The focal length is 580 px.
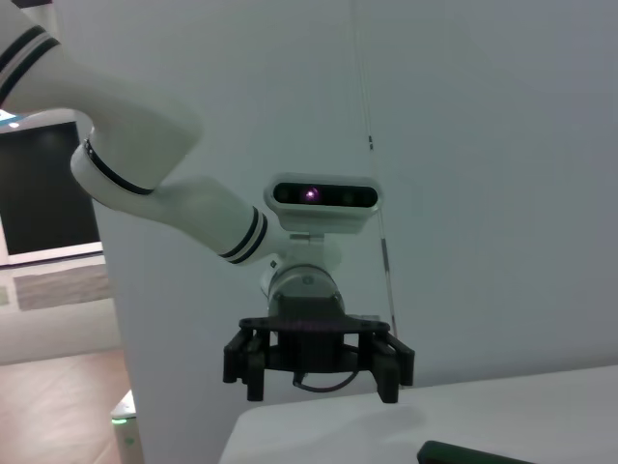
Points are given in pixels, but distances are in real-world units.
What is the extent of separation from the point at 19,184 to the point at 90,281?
2.340 feet

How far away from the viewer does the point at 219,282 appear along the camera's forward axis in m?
0.774

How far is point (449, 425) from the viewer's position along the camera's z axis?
645 millimetres

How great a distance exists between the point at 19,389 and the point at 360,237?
2980mm

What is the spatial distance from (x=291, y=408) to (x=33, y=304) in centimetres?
340.9

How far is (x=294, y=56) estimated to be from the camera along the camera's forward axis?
71.9 centimetres

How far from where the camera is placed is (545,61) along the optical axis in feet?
2.325

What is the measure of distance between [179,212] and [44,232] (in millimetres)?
3399

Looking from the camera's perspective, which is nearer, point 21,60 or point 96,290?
point 21,60

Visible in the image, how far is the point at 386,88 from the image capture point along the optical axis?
0.721 meters

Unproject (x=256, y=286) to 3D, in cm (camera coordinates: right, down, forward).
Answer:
(-7.8, 7.0, 77.1)

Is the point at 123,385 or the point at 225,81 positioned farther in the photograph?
the point at 123,385

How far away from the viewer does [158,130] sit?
48.6 cm

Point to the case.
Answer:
[475, 452]

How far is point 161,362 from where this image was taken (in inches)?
31.34

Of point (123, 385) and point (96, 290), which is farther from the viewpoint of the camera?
point (96, 290)

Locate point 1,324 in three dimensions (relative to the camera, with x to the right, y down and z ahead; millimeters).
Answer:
(-1970, 569, 3705)

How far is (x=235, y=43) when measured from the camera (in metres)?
0.720
